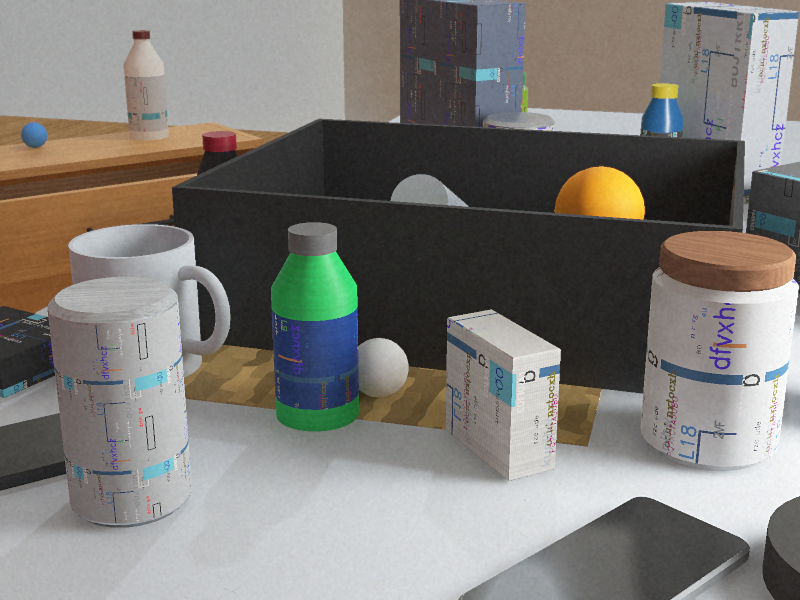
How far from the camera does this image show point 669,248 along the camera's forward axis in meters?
0.629

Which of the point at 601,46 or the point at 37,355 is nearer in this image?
the point at 37,355

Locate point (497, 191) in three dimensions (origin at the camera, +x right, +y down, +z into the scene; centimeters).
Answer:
(9.2, -10.3, 103.0)

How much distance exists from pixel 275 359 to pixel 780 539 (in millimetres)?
318

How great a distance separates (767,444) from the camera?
0.636 metres

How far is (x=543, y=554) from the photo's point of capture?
54.1 cm

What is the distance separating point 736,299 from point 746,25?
0.667 meters

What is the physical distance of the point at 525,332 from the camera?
2.088ft

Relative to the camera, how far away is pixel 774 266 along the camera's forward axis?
0.600 m

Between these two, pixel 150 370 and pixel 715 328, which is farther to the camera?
pixel 715 328

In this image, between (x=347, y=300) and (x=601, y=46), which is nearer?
(x=347, y=300)

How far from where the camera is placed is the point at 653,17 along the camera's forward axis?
13.544ft

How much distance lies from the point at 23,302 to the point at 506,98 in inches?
35.58

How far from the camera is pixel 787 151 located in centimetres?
150.8

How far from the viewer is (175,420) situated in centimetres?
57.8

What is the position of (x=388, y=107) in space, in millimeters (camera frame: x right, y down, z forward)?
(-60, -1012, 5725)

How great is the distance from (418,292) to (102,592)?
32.1 cm
